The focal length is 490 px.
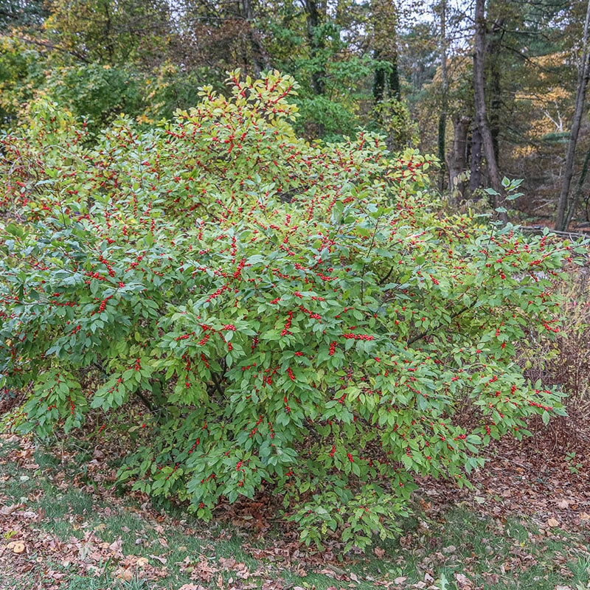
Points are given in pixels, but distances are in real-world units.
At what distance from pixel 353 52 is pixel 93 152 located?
955 cm

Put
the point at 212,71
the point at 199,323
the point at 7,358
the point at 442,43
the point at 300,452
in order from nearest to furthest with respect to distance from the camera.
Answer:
the point at 199,323, the point at 7,358, the point at 300,452, the point at 212,71, the point at 442,43

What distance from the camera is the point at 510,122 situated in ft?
58.5

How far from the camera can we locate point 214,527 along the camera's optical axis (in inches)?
162

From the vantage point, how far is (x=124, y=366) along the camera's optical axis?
11.3ft

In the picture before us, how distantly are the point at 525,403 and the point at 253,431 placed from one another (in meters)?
1.85

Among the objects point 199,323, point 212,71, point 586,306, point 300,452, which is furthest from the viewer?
point 212,71

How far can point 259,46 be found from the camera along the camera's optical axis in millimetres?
10445

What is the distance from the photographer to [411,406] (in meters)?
3.38

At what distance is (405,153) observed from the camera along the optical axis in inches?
169

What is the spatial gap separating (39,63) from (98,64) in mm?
1566

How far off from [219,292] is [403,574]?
102 inches

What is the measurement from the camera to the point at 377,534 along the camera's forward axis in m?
4.39

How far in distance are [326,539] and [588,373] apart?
404 cm

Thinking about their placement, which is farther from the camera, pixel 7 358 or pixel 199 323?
pixel 7 358

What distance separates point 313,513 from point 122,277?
2.23 meters

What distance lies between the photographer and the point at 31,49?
471 inches

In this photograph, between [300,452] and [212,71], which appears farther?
[212,71]

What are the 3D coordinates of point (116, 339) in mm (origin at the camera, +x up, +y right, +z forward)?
(-298, -1188, 3297)

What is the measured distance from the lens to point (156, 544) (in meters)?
3.54

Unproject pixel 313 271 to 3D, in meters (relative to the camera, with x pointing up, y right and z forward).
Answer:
(0.16, 0.12, 3.20)

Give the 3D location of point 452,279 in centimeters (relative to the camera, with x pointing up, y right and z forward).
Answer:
(11, 114, 356)

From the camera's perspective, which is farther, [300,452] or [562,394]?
[300,452]
